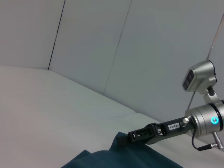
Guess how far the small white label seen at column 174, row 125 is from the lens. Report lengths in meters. Somewhere near 0.460 meters.
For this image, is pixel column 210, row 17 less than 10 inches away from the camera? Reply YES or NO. NO
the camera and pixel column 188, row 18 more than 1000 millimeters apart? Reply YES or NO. NO
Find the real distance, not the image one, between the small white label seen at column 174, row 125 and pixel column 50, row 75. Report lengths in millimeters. Around 771 millimeters, point to point.
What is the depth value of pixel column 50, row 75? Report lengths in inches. I'd estimate 42.6 inches.
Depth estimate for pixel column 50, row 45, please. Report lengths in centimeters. About 116.3 centimeters from the camera.
